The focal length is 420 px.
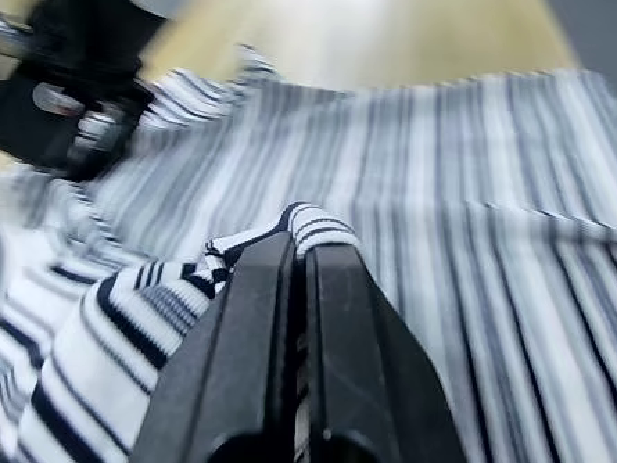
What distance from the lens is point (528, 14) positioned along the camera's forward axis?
0.297m

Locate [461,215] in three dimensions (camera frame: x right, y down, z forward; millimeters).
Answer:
(63, -7, 173)

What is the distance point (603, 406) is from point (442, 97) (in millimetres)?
170

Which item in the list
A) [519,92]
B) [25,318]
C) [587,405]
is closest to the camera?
[587,405]

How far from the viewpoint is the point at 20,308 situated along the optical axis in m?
0.165

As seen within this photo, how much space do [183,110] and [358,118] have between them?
12.7 cm

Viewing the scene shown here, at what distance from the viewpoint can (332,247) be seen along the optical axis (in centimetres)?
8.3

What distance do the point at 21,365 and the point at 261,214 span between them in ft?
0.355

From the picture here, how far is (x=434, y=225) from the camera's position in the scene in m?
0.173

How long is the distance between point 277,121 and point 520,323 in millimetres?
172

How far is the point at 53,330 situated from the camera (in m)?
0.148

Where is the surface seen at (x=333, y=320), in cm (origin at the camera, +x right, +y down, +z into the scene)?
(0.4, 1.4, 6.5)

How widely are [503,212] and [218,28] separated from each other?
0.354 metres

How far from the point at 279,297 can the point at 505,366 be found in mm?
93

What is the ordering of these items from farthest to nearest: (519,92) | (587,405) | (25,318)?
(519,92), (25,318), (587,405)

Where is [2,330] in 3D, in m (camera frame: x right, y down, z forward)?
(-0.116, 0.037, 0.161)

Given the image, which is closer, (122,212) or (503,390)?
(503,390)

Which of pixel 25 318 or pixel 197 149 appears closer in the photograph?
pixel 25 318

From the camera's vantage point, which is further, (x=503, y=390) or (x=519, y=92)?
(x=519, y=92)

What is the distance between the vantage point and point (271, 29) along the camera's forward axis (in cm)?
37.9

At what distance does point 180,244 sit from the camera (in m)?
0.200

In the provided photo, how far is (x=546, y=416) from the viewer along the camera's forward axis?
11.8cm

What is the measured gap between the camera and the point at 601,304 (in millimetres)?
135
